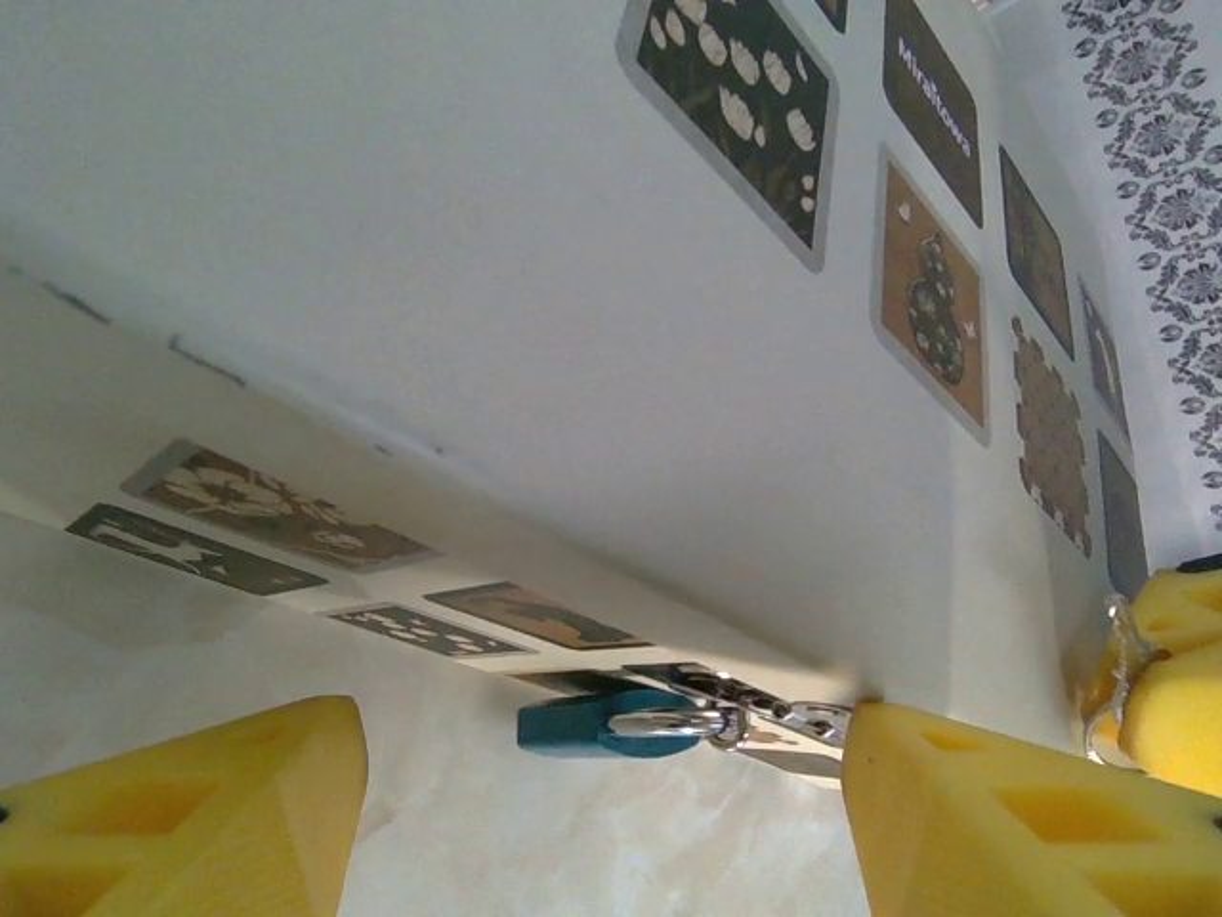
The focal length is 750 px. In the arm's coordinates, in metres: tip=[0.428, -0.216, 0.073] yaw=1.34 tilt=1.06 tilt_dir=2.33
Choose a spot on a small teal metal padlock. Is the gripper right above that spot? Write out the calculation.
Small teal metal padlock: pixel (589, 725)
Where the gripper would land: (383, 737)
Offset right in the picture ≈ 0.022 m
Offset up in the picture ≈ 0.003 m
Picture right, in the arm's axes = (cos(yaw), sin(yaw)) = (cos(1.34), sin(1.34)) = (0.229, 0.973)
Picture up, in the arm's axes = (-sin(yaw), cos(yaw)) = (-0.973, 0.229)
Move = offset right * picture right + offset up * picture up = 0.022 * (0.229, 0.973) + 0.003 * (-0.973, 0.229) = (0.002, 0.022) m
Goal = tip + move = (0.428, -0.216) + (0.002, 0.022) = (0.430, -0.194) m
Length of the move = sqrt(0.002^2 + 0.022^2) = 0.022 m
Lined up (within 0.02 m)? 0.022 >= 0.02, so no
